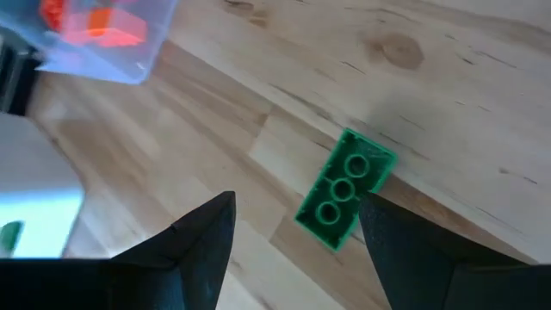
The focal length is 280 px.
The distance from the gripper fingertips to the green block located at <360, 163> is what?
61 mm
